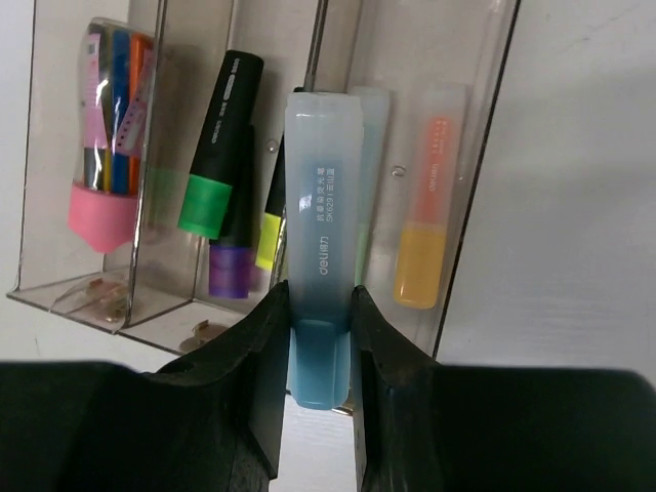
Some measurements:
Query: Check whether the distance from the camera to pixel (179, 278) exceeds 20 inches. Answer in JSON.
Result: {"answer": false}
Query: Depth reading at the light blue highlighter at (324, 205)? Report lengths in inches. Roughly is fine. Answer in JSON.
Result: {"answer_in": 5}
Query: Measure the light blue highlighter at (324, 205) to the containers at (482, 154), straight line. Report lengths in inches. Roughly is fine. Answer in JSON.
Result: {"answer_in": 5}
